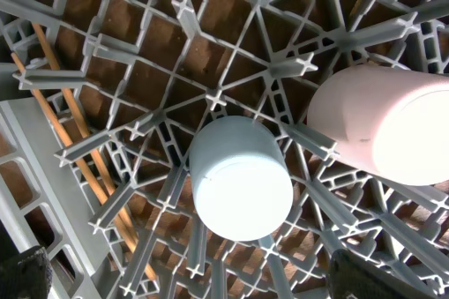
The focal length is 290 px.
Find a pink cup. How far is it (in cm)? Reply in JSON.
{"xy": [385, 115], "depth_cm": 14.8}
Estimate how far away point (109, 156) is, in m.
0.273
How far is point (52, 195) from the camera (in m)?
0.236
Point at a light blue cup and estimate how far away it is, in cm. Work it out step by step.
Location: (240, 177)
Endpoints: (192, 187), (287, 168)
Size in the image = sqrt((287 - 192)^2 + (187 - 168)^2) = 97 px
Real size: about 5.5 cm
Depth = focal length * real size / size in the image = 290 * 5.5 / 97 = 16.4 cm
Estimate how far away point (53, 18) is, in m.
0.225
